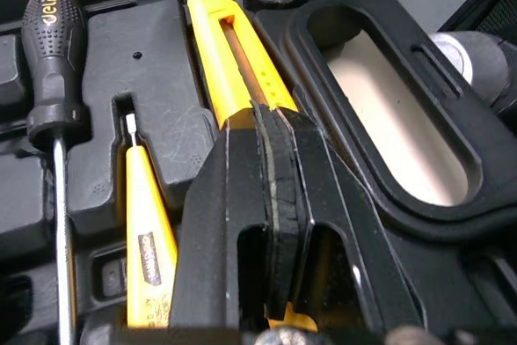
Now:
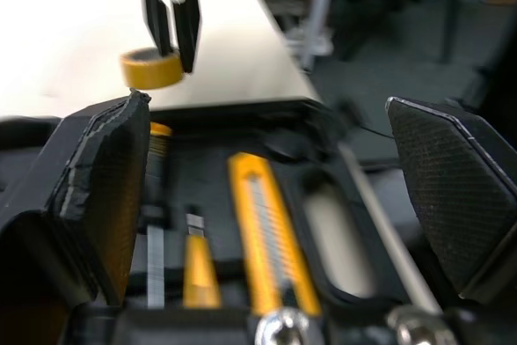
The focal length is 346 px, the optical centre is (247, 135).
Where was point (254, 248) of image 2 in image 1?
hidden
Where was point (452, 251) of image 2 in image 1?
on the gripper
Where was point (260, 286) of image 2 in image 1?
hidden
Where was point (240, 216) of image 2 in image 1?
[210, 100]
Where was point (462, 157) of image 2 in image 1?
on the gripper
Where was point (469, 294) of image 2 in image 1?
on the gripper
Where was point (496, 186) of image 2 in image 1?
on the gripper
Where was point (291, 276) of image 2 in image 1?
hidden
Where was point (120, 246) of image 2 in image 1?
on the gripper
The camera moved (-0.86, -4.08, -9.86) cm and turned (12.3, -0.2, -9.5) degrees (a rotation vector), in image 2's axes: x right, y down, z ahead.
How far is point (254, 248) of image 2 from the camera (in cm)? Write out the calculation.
Same point in image 1: hidden, so can't triangulate
Depth by eye: about 20.9 cm
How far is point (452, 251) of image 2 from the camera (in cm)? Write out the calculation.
Same point in image 1: it moves with the camera, so can't triangulate
Depth by eye: about 7.1 cm
